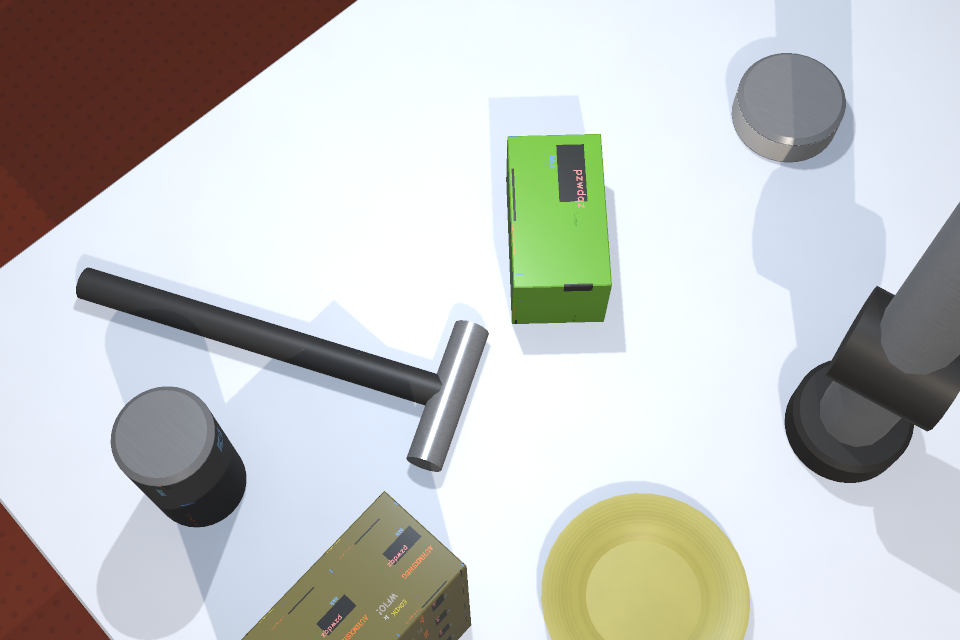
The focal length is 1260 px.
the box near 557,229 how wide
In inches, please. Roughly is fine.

~3 in.

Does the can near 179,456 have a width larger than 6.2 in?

Nope.

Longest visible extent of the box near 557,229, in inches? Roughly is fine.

~5 in.

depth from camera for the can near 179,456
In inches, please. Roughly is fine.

~31 in.

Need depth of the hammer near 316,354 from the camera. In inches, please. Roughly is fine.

~36 in.

